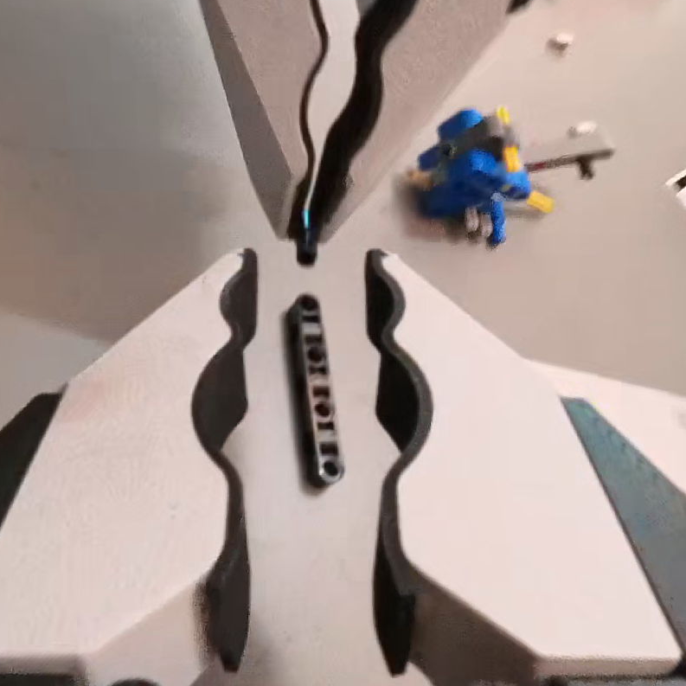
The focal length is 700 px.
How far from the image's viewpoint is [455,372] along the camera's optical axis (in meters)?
0.10

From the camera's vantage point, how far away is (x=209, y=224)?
208mm

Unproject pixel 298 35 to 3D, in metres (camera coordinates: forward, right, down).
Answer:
(0.128, -0.008, -0.058)

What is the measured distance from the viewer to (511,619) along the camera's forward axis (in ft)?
0.22

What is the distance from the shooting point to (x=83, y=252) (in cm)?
18.6

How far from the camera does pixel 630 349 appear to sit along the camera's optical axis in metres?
0.26

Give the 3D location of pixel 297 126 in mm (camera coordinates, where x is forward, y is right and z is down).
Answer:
(139, -9, -44)

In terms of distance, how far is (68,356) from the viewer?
17.2 centimetres

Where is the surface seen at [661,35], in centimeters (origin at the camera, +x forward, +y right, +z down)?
(39.3, 17.8, -17.3)

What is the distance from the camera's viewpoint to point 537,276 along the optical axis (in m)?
0.26

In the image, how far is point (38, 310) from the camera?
173 millimetres

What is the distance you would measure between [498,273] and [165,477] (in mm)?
192

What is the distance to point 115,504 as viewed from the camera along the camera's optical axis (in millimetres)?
77
